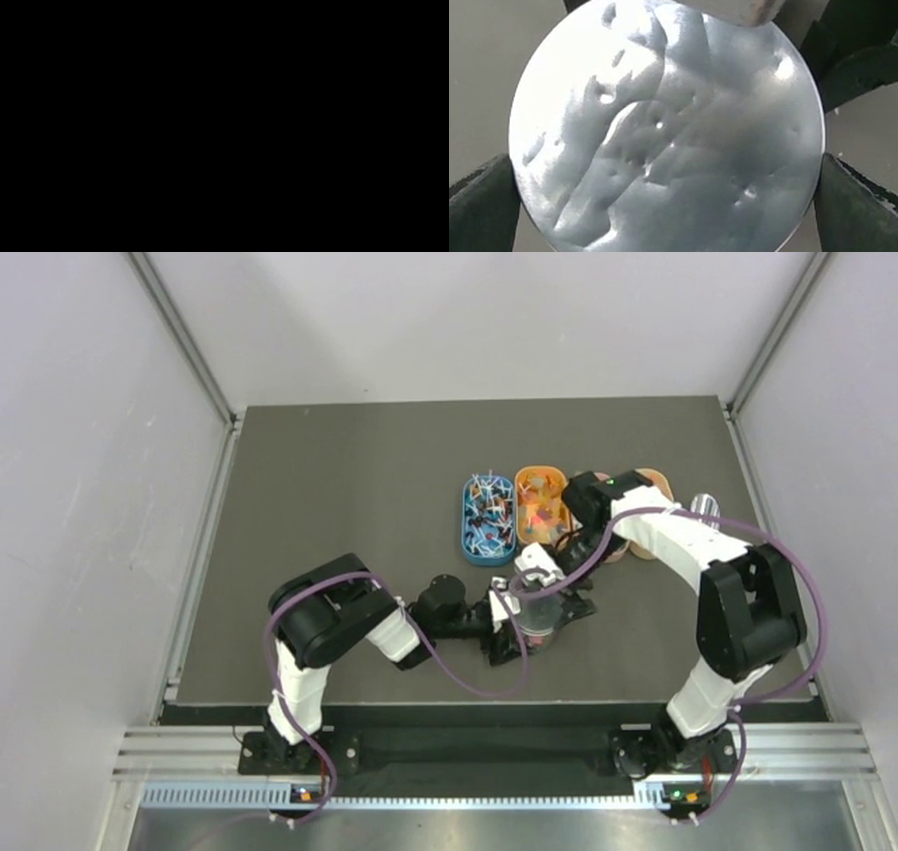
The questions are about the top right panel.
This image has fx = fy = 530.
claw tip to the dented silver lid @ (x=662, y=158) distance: 0.011 m.
